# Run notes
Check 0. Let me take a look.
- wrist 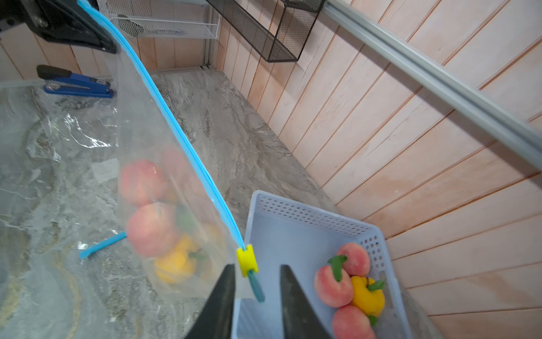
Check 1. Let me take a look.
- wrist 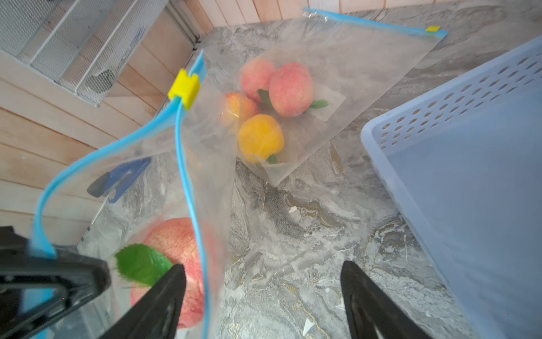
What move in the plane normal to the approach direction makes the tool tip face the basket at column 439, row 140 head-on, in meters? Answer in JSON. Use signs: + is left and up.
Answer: {"left_m": -0.22, "up_m": 0.01}
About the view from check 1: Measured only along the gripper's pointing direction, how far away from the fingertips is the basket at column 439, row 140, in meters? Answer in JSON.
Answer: {"estimate_m": 0.16}
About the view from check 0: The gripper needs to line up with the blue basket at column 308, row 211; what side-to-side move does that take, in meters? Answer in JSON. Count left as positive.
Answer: {"left_m": -0.11}
